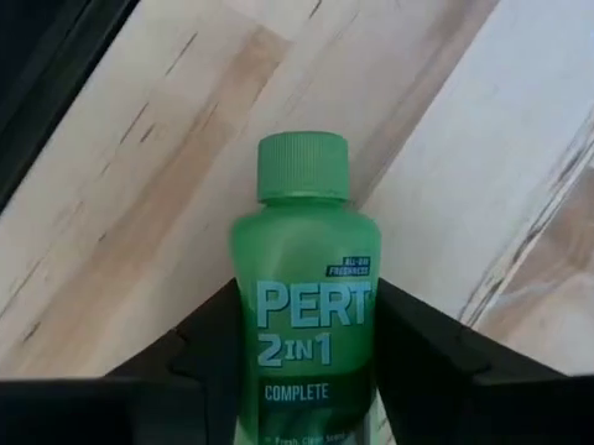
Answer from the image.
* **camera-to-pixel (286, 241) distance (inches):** 3
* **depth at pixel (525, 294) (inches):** 4
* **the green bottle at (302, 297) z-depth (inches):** 3
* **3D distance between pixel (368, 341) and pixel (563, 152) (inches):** 3
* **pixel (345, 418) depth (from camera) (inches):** 3
